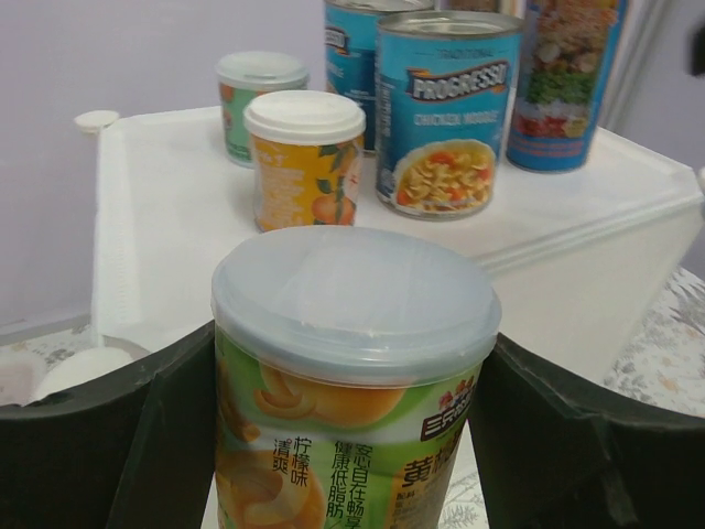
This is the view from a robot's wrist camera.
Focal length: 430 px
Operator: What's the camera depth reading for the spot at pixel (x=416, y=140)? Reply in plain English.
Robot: It's about 255 mm away.
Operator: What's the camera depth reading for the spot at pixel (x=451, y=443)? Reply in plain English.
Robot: It's about 103 mm away.
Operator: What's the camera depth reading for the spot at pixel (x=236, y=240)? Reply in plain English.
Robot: It's about 255 mm away.
